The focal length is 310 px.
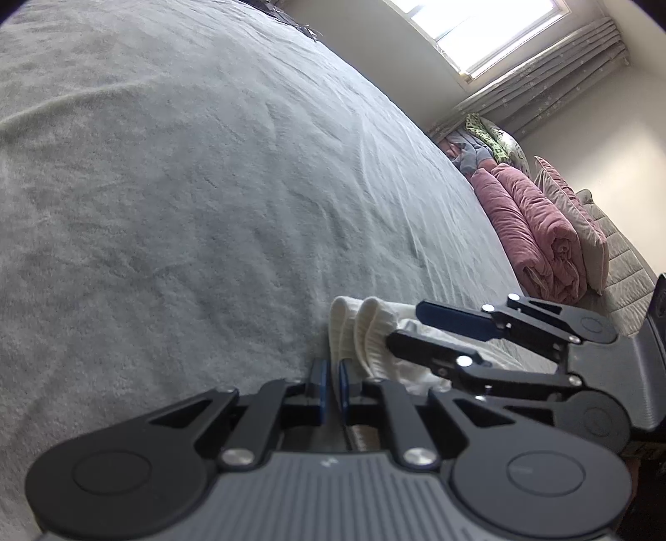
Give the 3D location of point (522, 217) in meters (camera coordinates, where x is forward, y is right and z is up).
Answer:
(1.051, 0.781, 0.304)

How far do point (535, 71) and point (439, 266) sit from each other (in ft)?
8.02

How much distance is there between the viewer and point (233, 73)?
270 millimetres

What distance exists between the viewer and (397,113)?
1.01 m

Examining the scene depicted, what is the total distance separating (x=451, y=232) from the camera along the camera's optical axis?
1.720 ft

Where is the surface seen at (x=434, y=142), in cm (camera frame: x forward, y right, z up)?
(203.0, 79.2, 112.3)

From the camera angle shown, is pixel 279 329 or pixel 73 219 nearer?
pixel 73 219

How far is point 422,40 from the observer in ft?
5.35

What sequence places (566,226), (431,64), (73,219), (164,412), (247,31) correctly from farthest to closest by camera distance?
(431,64) > (566,226) > (247,31) > (73,219) > (164,412)

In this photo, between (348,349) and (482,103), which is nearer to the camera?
(348,349)

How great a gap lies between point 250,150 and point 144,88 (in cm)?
10.1

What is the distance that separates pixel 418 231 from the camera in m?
0.39

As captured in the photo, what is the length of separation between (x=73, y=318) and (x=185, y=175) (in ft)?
0.34

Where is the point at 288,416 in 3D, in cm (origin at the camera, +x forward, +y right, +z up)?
(10.1, -1.4, -4.3)

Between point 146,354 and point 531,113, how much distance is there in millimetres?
2870

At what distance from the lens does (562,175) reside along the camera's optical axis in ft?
5.31

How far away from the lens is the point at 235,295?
0.14 m

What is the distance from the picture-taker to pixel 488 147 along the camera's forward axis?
1.65 m

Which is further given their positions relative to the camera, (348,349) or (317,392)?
(348,349)

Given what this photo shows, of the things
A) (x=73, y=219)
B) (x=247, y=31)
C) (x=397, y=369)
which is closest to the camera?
(x=73, y=219)

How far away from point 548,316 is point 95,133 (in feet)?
0.97

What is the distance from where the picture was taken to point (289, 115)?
0.986 feet

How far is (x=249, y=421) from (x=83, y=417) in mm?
60
